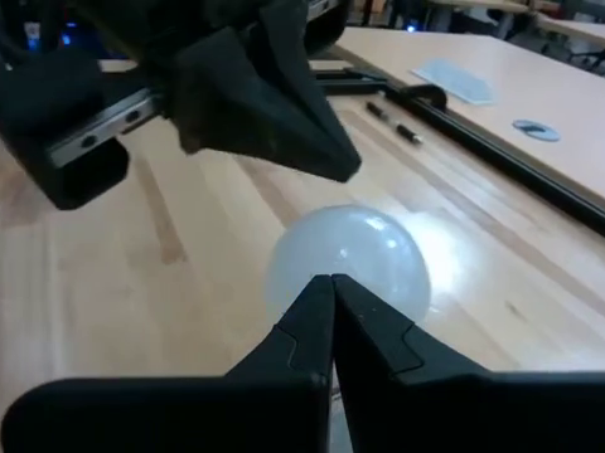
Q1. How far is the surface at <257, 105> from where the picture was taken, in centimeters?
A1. 16 centimeters

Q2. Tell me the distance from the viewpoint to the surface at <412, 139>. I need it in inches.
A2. 22 inches

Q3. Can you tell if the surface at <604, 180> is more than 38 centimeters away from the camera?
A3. yes

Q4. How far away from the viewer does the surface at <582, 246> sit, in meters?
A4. 0.42 meters

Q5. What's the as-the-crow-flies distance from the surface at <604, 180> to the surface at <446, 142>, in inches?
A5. 9 inches

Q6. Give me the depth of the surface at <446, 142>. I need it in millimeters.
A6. 588 millimeters

